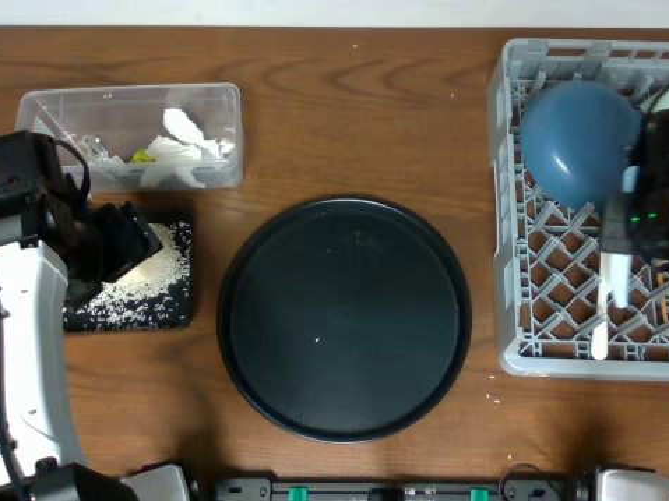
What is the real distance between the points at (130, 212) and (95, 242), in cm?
8.3
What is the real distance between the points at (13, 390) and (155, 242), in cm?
28.8
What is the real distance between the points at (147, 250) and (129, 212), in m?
0.054
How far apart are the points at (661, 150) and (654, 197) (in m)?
0.072
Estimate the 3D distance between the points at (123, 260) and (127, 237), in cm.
2.4
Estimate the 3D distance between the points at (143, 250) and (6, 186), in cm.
15.1
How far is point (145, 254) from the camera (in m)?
0.688
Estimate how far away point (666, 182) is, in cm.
56.8
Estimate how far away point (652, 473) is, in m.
0.683
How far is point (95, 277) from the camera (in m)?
0.659
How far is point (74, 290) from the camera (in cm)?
66.8
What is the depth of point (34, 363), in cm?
43.1
